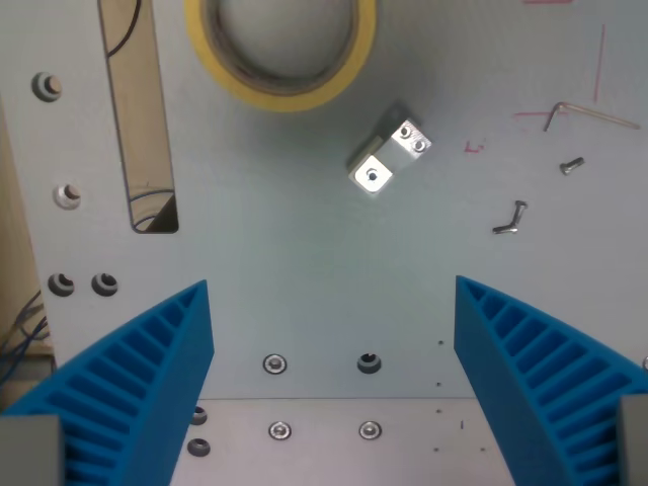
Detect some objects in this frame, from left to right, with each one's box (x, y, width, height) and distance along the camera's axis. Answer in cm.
1. yellow tape roll: [184, 0, 193, 112]; 32.3 cm
2. small metal screw: [263, 354, 24, 21]; 45.7 cm
3. small metal screw: [268, 421, 24, 19]; 47.9 cm
4. silver metal bracket: [349, 119, 83, 75]; 37.3 cm
5. small metal screw: [358, 421, 24, 19]; 48.0 cm
6. small metal screw: [492, 200, 37, 35]; 41.4 cm
7. small metal screw: [559, 157, 26, 18]; 39.7 cm

